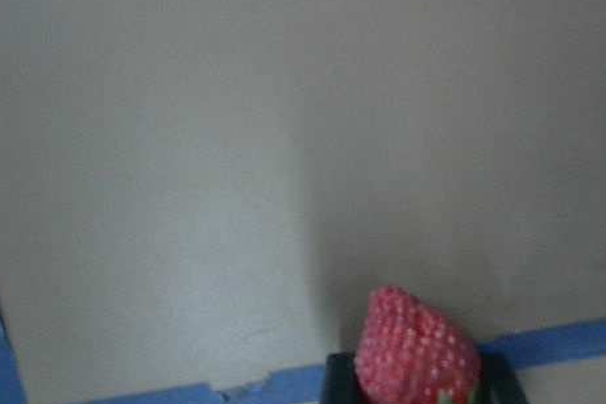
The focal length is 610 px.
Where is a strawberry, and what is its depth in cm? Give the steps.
Position in the image: (418, 366)
Edges: (357, 375), (479, 360)
Apparent span = √((479 - 357)² + (375 - 360)²) = 123 px
Real span ≈ 2.8 cm
Depth = focal length · real span / apparent span = 610 · 2.8 / 123 = 13.9 cm
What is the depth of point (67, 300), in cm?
15.8
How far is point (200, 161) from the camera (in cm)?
15.2
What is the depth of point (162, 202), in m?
0.15
